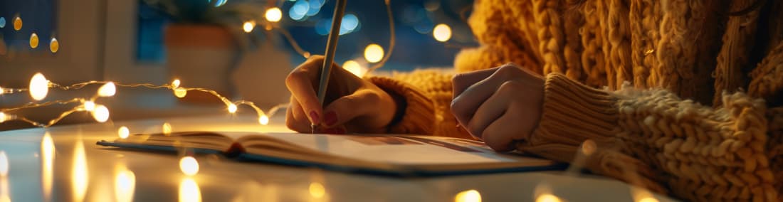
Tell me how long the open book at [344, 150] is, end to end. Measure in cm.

~35.1 centimeters

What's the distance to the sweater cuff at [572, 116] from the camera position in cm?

~89.9 centimeters

